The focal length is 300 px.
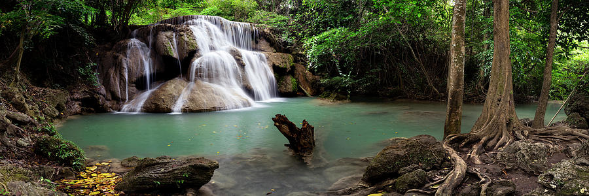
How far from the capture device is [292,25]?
64.3ft

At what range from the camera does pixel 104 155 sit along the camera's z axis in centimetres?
567

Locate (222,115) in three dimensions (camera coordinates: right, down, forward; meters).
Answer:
(-2.49, 0.60, 10.44)

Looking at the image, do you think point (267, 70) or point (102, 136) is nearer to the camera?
point (102, 136)

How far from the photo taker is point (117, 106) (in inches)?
440

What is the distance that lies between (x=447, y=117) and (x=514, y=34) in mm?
5552

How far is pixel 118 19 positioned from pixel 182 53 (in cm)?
396

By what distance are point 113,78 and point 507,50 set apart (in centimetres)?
1239

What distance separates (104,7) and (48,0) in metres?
6.55

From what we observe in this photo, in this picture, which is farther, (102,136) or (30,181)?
(102,136)

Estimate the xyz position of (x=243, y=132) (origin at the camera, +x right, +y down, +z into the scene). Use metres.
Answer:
(-1.34, 0.90, 7.84)

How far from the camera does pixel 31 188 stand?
2.68 meters

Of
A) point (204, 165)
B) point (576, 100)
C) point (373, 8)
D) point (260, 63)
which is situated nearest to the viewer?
point (204, 165)

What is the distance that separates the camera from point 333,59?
15953mm

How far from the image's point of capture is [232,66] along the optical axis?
1415 centimetres

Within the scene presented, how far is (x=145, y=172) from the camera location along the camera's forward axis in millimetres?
3889

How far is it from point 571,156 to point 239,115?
8521 mm

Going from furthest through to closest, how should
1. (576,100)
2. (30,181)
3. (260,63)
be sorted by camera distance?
(260,63), (576,100), (30,181)

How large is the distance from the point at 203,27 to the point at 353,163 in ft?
40.3

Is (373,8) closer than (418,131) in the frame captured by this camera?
No

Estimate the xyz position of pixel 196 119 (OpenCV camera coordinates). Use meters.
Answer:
(-3.11, 0.70, 9.55)

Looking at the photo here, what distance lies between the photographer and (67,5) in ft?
27.0

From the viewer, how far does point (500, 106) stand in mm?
4910
